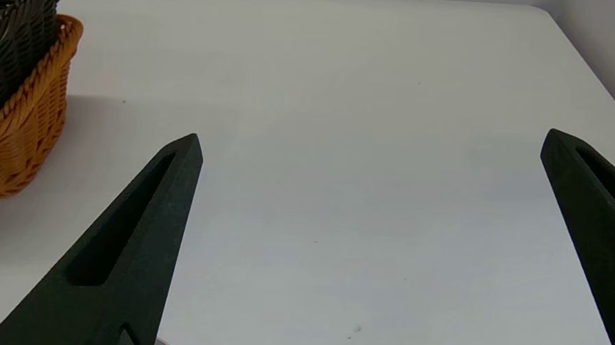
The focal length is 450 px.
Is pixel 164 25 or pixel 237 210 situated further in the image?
pixel 164 25

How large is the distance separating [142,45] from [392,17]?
423mm

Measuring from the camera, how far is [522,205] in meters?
0.467

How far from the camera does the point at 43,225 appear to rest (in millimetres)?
401

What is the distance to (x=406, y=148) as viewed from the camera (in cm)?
52.2

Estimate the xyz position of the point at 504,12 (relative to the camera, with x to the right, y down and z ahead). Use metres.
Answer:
(0.375, -0.305, 0.846)

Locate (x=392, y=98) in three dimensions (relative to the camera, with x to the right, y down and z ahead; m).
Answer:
(0.111, -0.097, 0.592)

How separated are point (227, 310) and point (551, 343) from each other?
0.263m

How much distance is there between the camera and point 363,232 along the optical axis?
425 mm

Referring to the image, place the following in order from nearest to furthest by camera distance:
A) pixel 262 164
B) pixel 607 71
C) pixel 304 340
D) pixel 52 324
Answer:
pixel 52 324 → pixel 304 340 → pixel 262 164 → pixel 607 71

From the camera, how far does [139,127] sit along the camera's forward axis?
51.4 cm

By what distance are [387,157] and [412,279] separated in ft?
0.516

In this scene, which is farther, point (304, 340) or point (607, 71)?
point (607, 71)

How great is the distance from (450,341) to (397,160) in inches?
8.42

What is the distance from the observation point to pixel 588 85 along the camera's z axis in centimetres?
66.6

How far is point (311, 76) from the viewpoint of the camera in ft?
2.015

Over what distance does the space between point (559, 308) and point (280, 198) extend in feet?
0.884

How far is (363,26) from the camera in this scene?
74.6 centimetres

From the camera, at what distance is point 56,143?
48.0cm

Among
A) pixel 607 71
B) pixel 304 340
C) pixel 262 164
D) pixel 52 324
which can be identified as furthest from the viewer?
pixel 607 71

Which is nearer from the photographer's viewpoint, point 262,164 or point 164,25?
point 262,164

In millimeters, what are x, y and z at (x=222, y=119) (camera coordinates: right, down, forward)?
(-101, -63, 530)

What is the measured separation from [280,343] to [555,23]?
80.3 cm
